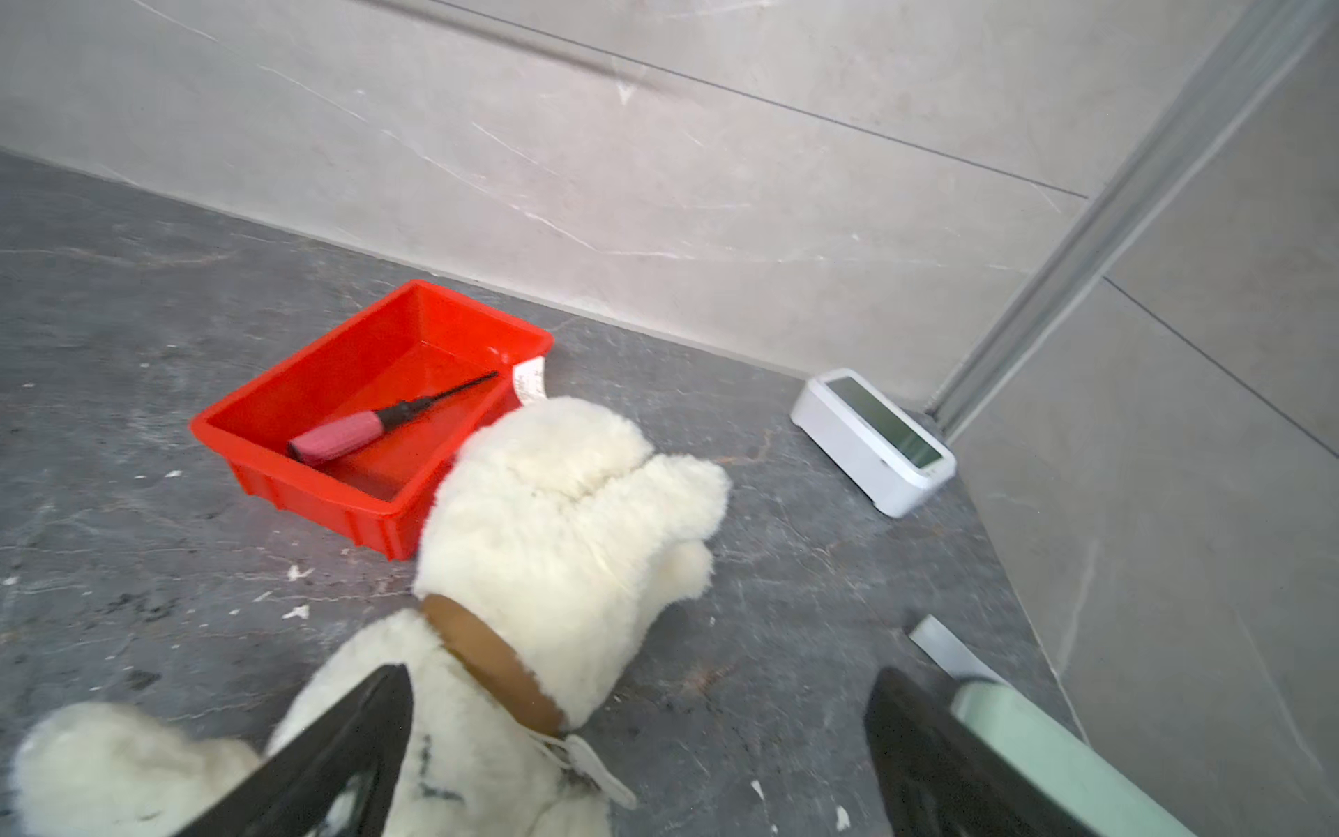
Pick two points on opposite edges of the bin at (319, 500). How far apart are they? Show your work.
True size ≈ 18.8 cm
Edges: (285, 510), (456, 292)
Apparent size = √((456 − 285)² + (510 − 292)²) = 277 px
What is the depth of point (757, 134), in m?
0.436
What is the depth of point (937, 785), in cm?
7.5
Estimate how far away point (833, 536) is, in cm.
38.0
